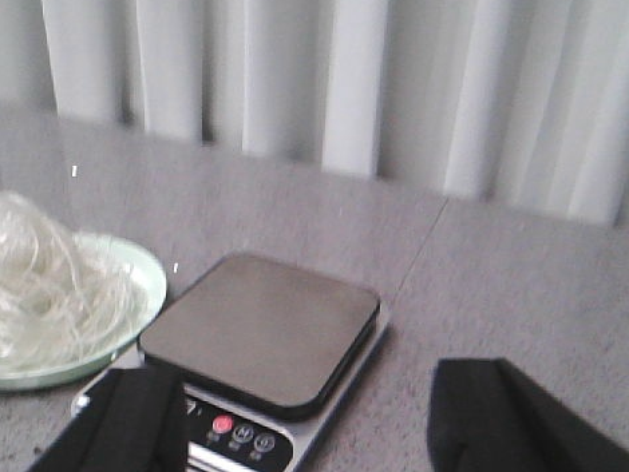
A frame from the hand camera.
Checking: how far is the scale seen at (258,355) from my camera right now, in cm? 43.8cm
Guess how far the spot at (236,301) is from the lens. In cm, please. 48.9cm
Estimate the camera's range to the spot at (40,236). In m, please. 0.479m
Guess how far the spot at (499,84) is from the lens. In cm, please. 69.1cm
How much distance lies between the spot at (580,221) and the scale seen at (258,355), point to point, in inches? 16.9in
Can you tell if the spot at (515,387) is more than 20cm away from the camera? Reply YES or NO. NO
